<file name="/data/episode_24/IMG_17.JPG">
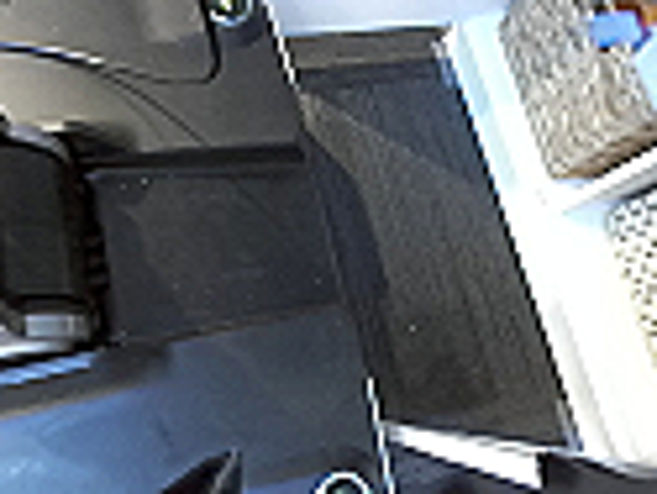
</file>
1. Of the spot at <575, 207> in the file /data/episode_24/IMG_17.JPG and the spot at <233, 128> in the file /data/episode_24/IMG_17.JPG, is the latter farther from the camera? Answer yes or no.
no
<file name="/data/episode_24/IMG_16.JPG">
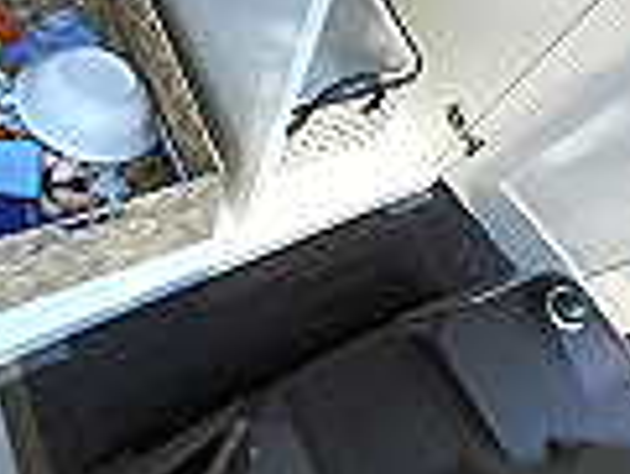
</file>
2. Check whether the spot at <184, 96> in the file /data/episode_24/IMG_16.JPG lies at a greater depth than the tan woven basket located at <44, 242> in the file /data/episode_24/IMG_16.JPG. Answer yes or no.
yes
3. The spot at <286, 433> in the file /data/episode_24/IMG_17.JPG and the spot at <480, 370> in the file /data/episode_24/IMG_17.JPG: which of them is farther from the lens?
the spot at <480, 370> in the file /data/episode_24/IMG_17.JPG
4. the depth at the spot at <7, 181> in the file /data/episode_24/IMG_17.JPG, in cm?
33.8 centimeters
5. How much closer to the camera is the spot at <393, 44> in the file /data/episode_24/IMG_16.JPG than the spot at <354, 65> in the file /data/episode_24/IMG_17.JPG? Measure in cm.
13.1 centimeters
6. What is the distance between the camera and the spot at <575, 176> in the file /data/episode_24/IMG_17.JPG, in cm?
76.9 centimeters
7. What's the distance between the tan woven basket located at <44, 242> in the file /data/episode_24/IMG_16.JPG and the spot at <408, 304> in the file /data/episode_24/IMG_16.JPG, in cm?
59.4 centimeters
